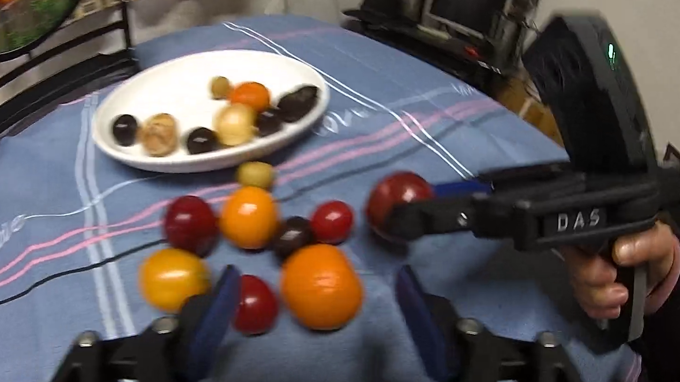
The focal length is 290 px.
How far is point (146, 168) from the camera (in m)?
0.201
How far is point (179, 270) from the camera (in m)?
0.136
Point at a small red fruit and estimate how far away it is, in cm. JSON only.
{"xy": [256, 304], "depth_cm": 13.5}
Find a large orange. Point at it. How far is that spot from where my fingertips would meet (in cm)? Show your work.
Where the fingertips would meet: at (316, 269), depth ≈ 13.1 cm
Large orange: at (320, 286), depth ≈ 13.0 cm
Forward = object depth - fingertip depth = 13.0 - 13.1 = -0.1 cm
Right of the fingertips ≈ 0.2 cm
Down from the fingertips ≈ 0.9 cm
Straight-line distance = √(forward² + right² + down²) = √((-0.1)² + 0.2² + 0.9²) = 0.9 cm
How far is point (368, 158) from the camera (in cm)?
25.8
